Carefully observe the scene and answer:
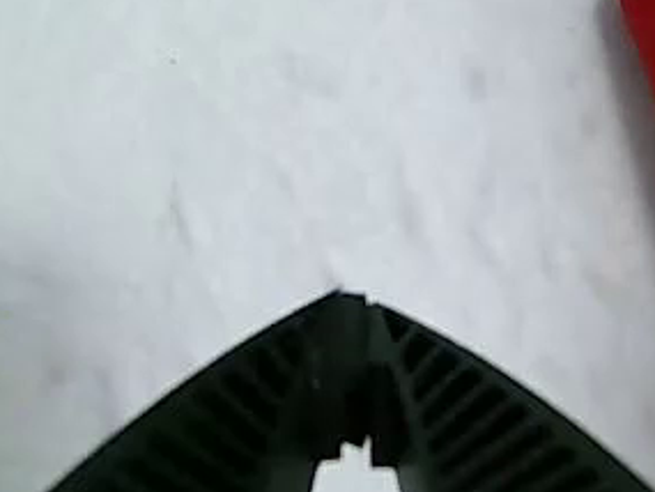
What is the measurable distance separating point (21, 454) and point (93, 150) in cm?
6.6

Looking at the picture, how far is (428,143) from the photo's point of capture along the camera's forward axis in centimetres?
22.8

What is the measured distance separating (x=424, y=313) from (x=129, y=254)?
65 millimetres

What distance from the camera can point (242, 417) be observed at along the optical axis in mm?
109

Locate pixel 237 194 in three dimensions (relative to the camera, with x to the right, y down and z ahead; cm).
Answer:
(-2.0, -1.1, 23.0)

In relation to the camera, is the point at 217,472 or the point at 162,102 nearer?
the point at 217,472

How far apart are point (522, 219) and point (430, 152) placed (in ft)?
0.082

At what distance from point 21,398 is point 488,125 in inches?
4.50

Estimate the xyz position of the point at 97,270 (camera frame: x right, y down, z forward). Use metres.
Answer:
(-0.049, 0.005, 0.229)

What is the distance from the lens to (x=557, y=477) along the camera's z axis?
0.098m

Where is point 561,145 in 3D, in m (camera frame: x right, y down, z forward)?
(0.052, -0.022, 0.225)

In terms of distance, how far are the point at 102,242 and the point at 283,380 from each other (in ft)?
0.401

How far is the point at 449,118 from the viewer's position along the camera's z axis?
0.751ft

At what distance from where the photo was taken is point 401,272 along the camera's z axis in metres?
0.222

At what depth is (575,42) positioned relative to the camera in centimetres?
23.0

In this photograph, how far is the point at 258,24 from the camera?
239mm

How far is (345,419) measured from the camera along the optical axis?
0.124 metres

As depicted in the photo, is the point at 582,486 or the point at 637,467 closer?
the point at 582,486

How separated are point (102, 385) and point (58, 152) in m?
0.053

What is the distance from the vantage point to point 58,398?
22.4 centimetres
